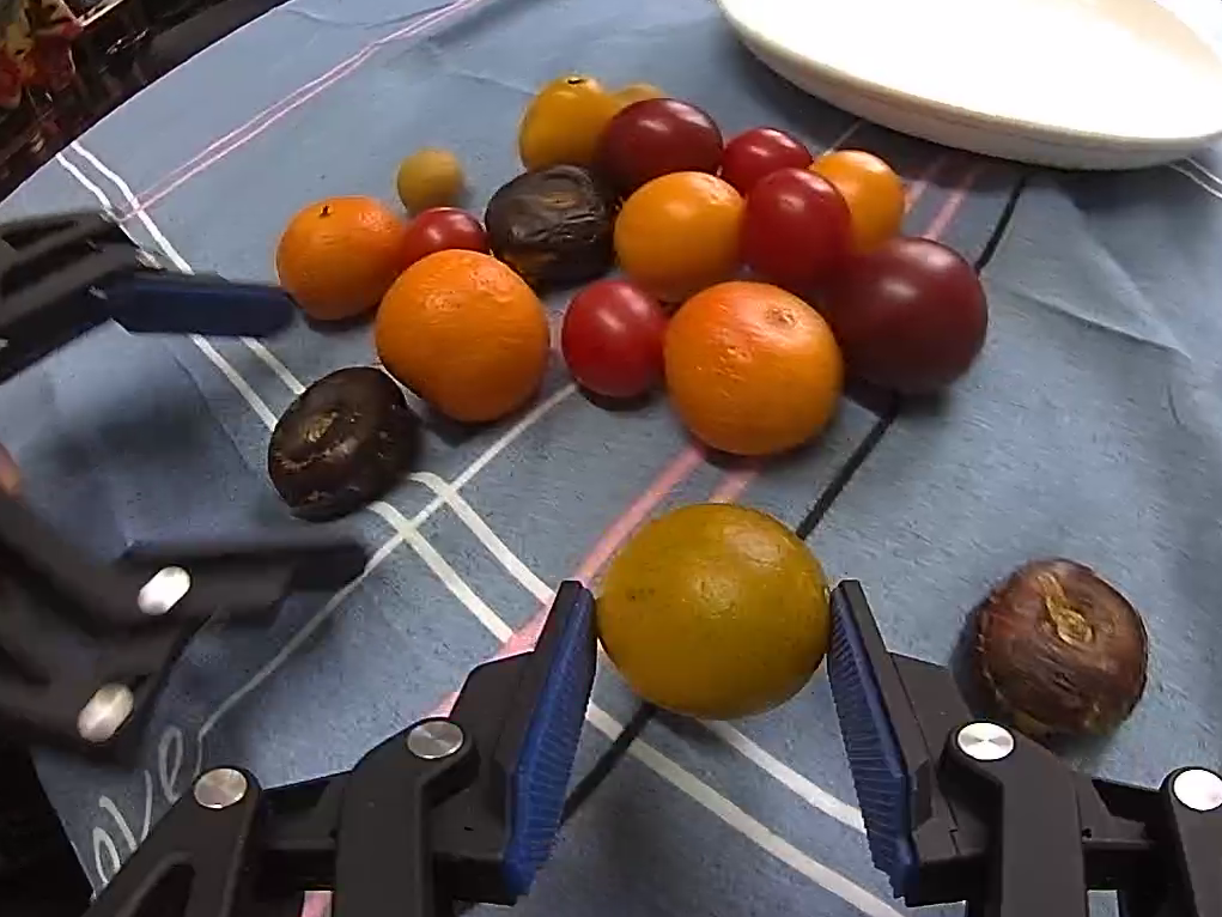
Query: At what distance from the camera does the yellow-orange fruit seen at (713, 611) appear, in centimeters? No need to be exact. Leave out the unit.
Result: 11
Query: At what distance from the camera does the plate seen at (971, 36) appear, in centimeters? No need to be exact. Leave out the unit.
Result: 32
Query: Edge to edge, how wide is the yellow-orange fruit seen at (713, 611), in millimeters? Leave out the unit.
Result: 36
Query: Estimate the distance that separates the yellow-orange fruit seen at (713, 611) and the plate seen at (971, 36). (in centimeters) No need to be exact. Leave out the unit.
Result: 33
